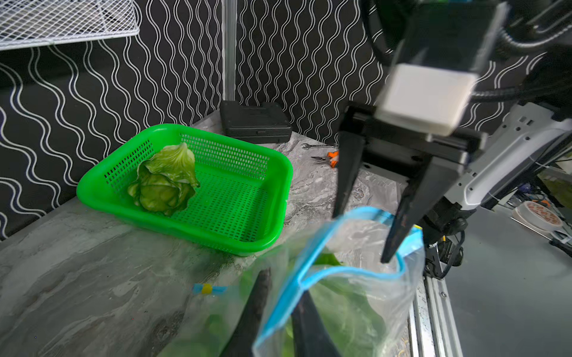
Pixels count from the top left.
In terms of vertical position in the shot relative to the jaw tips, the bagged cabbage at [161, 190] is further up.
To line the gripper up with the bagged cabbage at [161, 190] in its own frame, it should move 23.3 cm to the left and 12.2 cm down.
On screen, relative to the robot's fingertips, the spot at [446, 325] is lower.
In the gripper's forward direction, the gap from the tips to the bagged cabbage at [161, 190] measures 26.7 cm.
